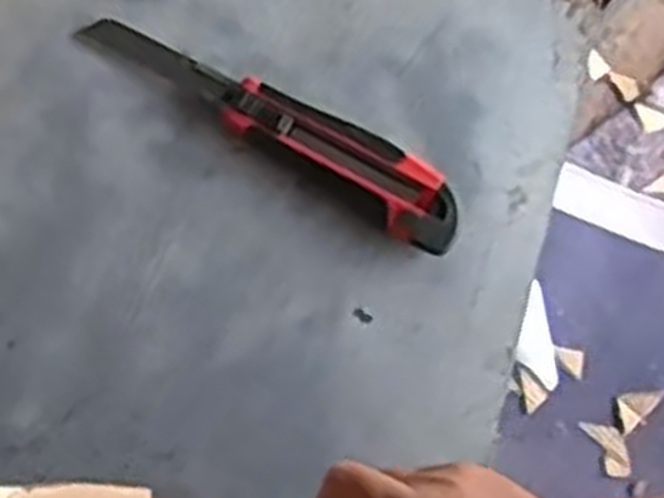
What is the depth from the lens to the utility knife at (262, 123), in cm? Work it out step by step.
Edge pixels: (103, 18), (455, 242)
True size across the view: about 22.6 cm
Apparent size = sqrt((455 - 103)^2 + (242 - 18)^2) = 417 px
Focal length: about 1130 px
Depth = focal length * true size / apparent size = 1130 * 22.6 / 417 = 61.2 cm
